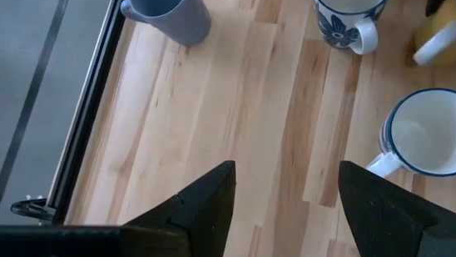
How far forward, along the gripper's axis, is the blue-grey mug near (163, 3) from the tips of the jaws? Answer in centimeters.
About 34.0cm along the axis.
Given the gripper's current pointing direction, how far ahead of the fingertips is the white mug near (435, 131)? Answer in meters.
About 0.206m, forward only.
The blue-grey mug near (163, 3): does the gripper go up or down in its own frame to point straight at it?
The gripper should go up.
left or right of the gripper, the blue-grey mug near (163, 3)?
Confirmed: left.
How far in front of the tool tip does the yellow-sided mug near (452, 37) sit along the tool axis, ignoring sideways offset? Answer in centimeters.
That'd be 19.6cm.
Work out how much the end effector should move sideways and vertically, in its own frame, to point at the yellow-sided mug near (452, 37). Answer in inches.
Move 7.2in to the right and 1.9in up.
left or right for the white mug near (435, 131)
From what I can see, right.
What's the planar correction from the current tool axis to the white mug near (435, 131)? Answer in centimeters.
Go 19.3cm to the right and 6.0cm down.
